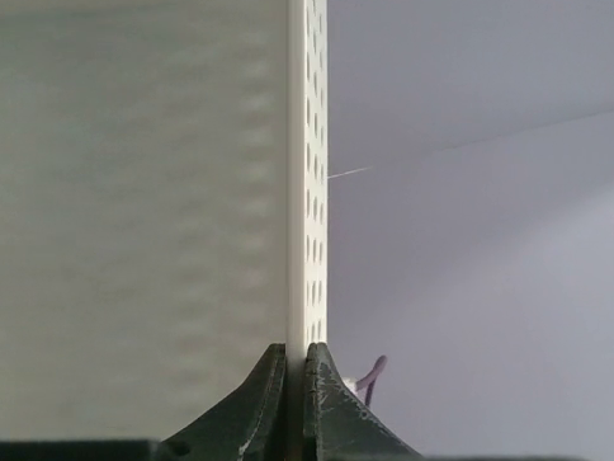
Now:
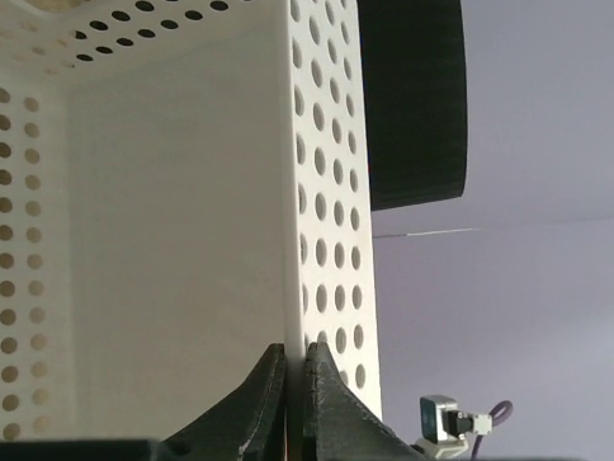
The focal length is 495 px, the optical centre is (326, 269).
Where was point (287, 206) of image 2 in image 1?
moved
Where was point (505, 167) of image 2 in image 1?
[370, 95]
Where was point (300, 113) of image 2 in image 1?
moved
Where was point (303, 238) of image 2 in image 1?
moved
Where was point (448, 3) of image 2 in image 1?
out of view
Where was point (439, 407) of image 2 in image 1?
hidden
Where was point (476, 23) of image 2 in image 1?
out of view
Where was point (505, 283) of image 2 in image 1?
[399, 223]
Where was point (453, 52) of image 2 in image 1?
out of view
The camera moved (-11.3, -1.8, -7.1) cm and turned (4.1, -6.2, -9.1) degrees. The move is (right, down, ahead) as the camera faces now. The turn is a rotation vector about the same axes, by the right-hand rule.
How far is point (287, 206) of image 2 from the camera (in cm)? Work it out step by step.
In image 1: it moved, so can't triangulate
Depth ≈ 13.5 cm
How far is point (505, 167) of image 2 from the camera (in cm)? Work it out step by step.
In image 1: (370, 95)
Lens distortion: small
Without the rotation = (370, 95) rotated by (-4.1, 6.2, 9.1) degrees = (447, 144)
Parallax in x = 447 - 505 = -58 px
Pixels from centre = 447 - 326 = 121 px
Depth = (focal length · move right - pixels from centre · move ahead) / parallax = (495 · (-11.3) - 121 · (-7.1)) / (-58) = (-5593.5 - (-859.1)) / (-58) = -4734.4 / (-58) = 81.6 cm
